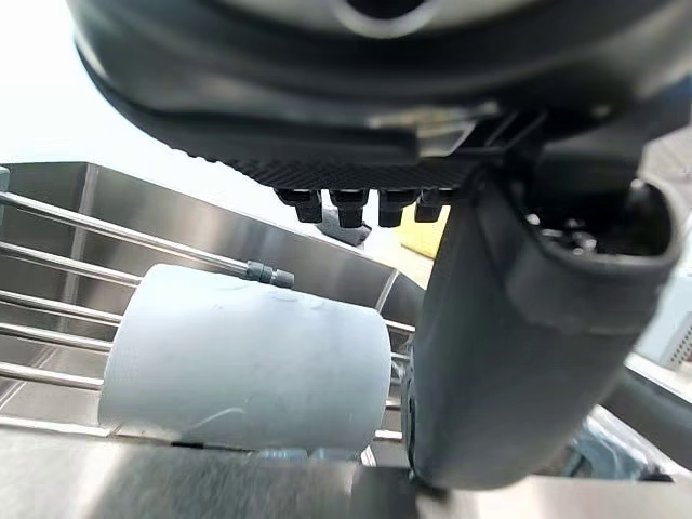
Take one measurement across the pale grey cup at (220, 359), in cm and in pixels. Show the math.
True size: about 12.3 cm
Endpoints: (112, 347), (389, 378)
Apparent size = sqrt((389 - 112)^2 + (378 - 347)^2) = 279 px
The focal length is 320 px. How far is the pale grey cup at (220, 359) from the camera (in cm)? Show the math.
Distance = focal length * true size / apparent size = 320 * 12.3 / 279 = 14.1 cm
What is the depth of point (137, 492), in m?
0.071
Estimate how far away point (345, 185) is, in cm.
8.0
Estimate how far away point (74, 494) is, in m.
0.066
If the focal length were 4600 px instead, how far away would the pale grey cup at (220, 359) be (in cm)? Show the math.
Distance = focal length * true size / apparent size = 4600 * 12.3 / 279 = 202.8 cm
